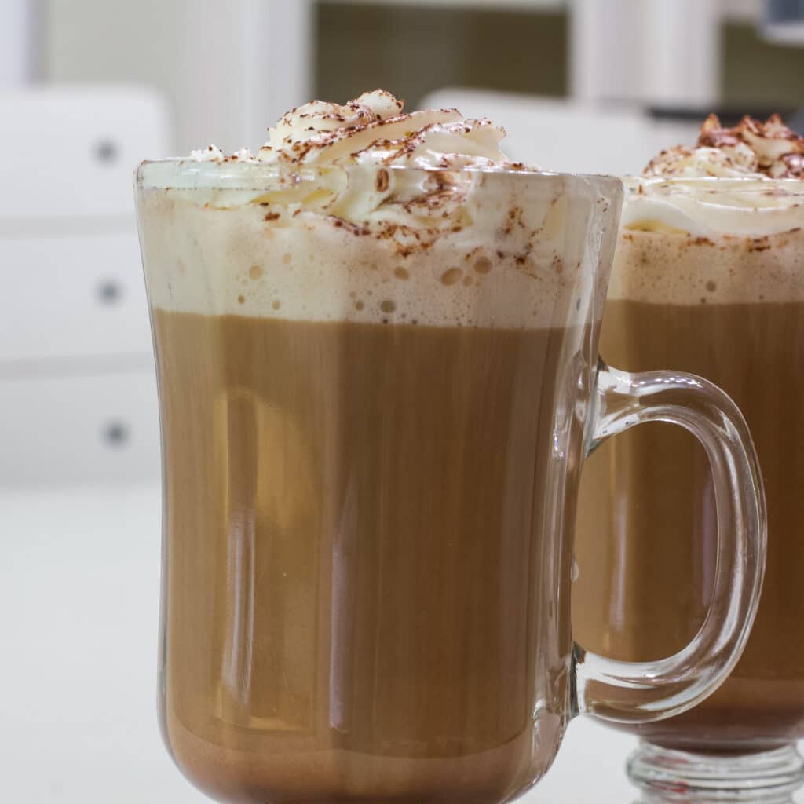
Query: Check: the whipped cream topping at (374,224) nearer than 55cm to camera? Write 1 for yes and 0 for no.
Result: 1
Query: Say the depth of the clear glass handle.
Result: It's roughly 36.2cm from the lens.
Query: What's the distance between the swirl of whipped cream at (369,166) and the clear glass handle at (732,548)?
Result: Around 9.5cm.
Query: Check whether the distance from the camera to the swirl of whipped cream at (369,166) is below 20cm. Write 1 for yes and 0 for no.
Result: 0
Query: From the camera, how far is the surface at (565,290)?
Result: I'd say 34.4cm.
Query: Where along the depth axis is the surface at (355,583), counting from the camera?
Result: That's 33.6cm.
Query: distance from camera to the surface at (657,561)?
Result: Somewhere near 38.8cm.
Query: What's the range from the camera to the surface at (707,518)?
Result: 38.5cm.
